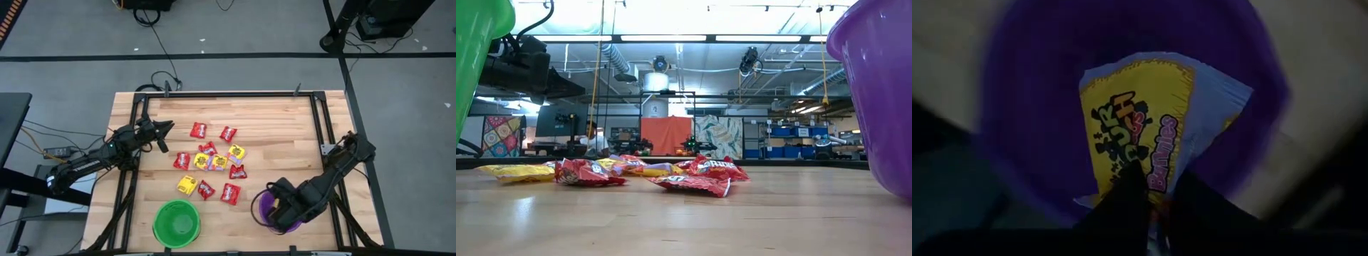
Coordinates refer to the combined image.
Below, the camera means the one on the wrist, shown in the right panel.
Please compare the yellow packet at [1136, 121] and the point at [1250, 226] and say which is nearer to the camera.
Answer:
The point at [1250, 226].
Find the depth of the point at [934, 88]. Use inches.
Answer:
Approximately 10.6 in.
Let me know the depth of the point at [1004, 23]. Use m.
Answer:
Approximately 0.142 m.
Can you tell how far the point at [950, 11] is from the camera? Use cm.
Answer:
Approximately 24.6 cm.
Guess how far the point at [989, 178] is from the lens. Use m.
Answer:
Approximately 0.302 m.
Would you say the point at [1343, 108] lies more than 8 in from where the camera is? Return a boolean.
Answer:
True
